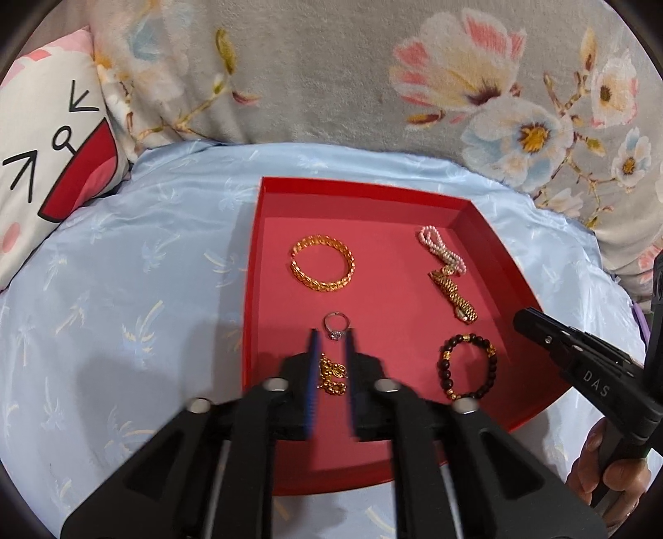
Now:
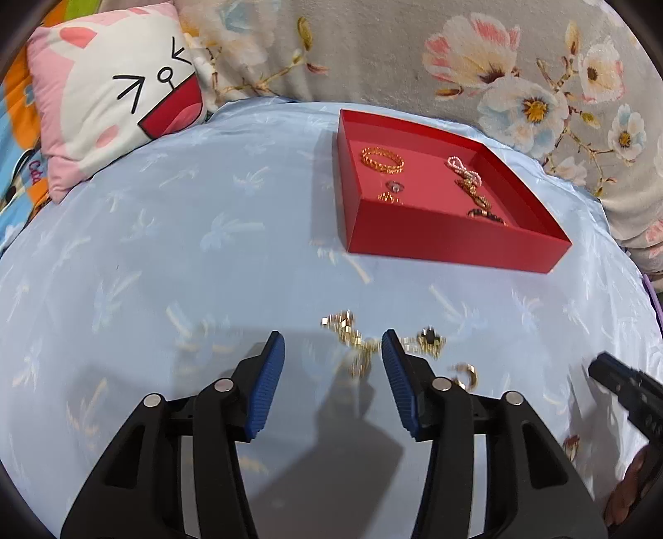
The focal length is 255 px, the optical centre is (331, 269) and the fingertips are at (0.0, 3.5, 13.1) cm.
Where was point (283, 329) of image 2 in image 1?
out of view
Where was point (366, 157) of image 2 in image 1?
[293, 262]
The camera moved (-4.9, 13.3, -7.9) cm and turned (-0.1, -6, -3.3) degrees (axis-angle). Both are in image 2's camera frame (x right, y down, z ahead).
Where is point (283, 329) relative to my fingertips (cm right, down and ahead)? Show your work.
In image 1: out of view, so can't triangulate
Depth by eye ≈ 14.0 cm
Right of the camera = (x - centre x) · depth / focal length = (283 - 331) · 14.0 / 255 = -2.6 cm
Down from the camera = (y - centre y) · depth / focal length = (329 - 269) · 14.0 / 255 = 3.3 cm
Offset = (right, down, depth) - fingertips = (-2.6, 3.3, 14.0) - (0.0, 3.5, 13.1) = (-2.6, -0.2, 0.9) cm
Between the fingers? maybe
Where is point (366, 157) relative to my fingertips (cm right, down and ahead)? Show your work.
In image 1: (293, 262)
Lens distortion: too large to triangulate
Depth by eye ≈ 28.9 cm
Right of the camera ≈ 4.2 cm
Down from the camera ≈ -13.6 cm
Offset = (right, down, depth) - fingertips = (4.2, -13.6, 28.9) - (0.0, 3.5, 13.1) = (4.2, -17.1, 15.8) cm
Between the fingers? no
